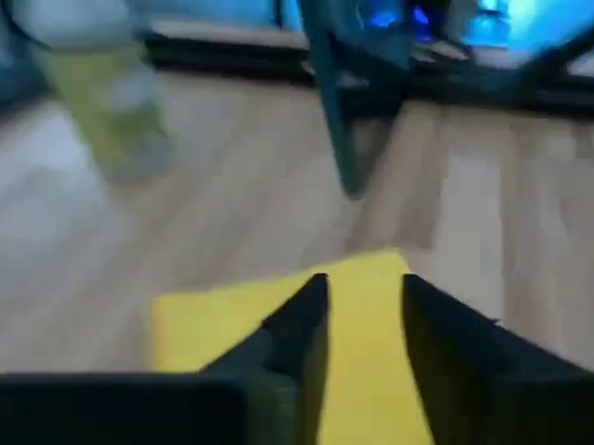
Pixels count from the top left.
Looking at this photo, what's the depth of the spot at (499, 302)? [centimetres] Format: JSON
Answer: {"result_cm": 23.4}
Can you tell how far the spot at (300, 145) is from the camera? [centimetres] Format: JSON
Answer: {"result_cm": 37.1}
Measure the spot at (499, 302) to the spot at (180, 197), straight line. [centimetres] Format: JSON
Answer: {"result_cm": 24.5}
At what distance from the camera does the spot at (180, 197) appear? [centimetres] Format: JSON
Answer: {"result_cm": 32.7}
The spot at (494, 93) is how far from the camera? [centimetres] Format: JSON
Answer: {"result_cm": 40.5}
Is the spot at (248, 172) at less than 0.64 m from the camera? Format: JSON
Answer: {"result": true}
